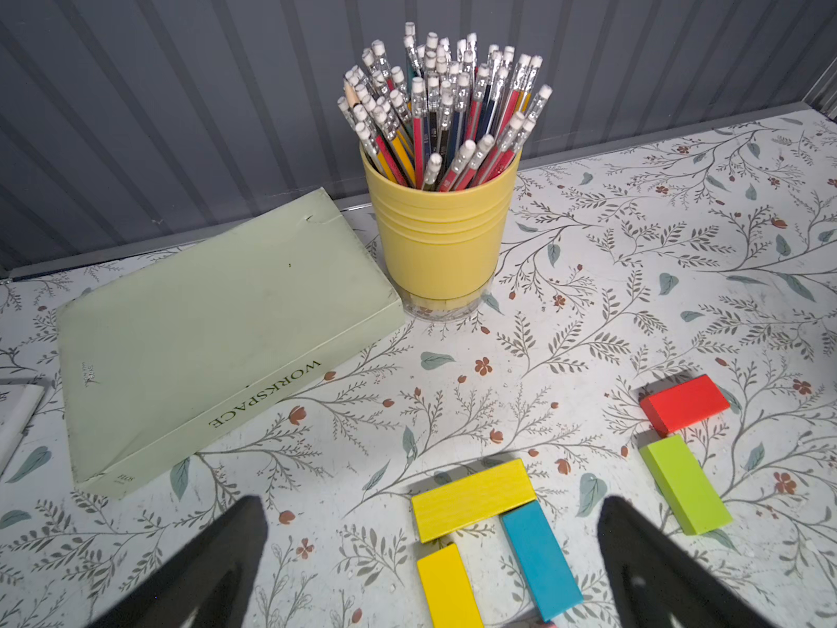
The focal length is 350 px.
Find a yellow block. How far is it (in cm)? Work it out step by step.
Position in the image: (470, 500)
Endpoints: (416, 521), (529, 478)
Apparent span = √((529 − 416)² + (521 − 478)²) = 121 px
Physical span ≈ 8.9 cm
Depth = focal length × physical span / apparent span = 350 × 8.9 / 121 = 25.7 cm
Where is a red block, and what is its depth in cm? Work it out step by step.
Position in the image: (686, 404)
Endpoints: (649, 419), (718, 389)
Apparent span = √((718 − 649)² + (419 − 389)²) = 75 px
Physical span ≈ 6.4 cm
Depth = focal length × physical span / apparent span = 350 × 6.4 / 75 = 29.9 cm
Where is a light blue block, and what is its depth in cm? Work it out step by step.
Position in the image: (546, 572)
Endpoints: (521, 569), (561, 551)
Apparent span = √((561 − 521)² + (569 − 551)²) = 44 px
Physical span ≈ 3.0 cm
Depth = focal length × physical span / apparent span = 350 × 3.0 / 44 = 23.9 cm
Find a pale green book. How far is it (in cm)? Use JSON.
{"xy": [194, 341], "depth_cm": 30.5}
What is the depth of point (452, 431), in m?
0.300
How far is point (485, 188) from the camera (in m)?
0.224
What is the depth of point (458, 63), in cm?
23.0
